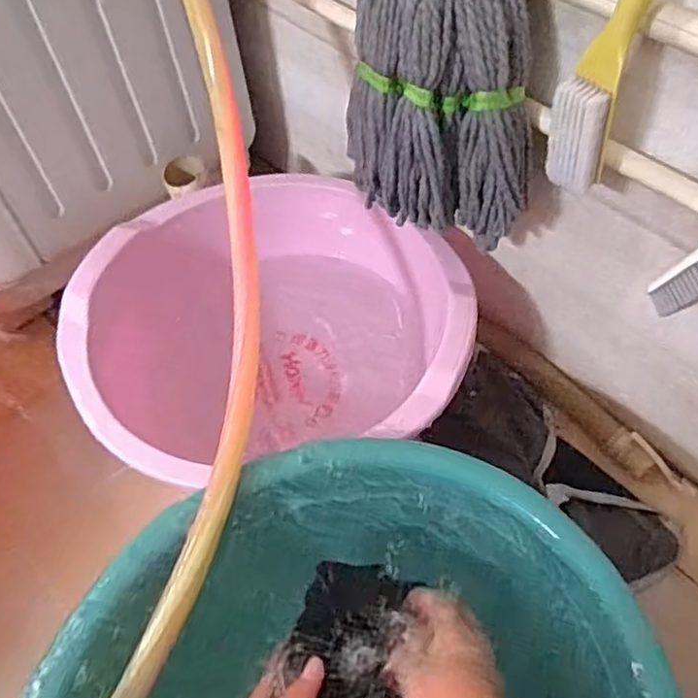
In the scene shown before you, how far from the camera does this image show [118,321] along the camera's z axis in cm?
73.8

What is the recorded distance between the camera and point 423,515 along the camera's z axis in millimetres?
539

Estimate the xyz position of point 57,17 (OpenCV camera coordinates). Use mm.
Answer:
(-270, -312, 621)

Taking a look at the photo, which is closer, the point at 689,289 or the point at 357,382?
the point at 689,289

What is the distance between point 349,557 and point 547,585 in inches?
6.06

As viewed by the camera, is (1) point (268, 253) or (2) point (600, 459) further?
(1) point (268, 253)

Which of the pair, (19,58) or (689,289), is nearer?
(689,289)

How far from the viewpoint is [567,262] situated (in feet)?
2.12

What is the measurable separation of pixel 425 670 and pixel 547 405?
0.38 metres

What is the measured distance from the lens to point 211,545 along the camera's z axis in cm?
52.0

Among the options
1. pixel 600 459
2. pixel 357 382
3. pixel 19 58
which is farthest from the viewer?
pixel 357 382

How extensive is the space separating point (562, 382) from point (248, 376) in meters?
0.40

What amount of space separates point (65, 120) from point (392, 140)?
370mm

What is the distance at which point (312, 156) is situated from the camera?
94.4 cm

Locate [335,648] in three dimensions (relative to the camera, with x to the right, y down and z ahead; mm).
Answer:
(-6, 210, 490)

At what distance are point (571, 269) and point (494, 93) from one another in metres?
0.25

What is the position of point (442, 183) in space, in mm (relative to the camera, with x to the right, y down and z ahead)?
(79, -139, 530)

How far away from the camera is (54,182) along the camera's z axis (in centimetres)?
72.4

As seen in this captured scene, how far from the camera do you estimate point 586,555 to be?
499 millimetres

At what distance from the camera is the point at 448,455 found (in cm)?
56.2

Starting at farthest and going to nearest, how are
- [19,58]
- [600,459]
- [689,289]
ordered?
[600,459] > [19,58] > [689,289]

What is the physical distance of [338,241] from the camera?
79.0cm

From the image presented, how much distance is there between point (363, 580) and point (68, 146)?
53.1cm
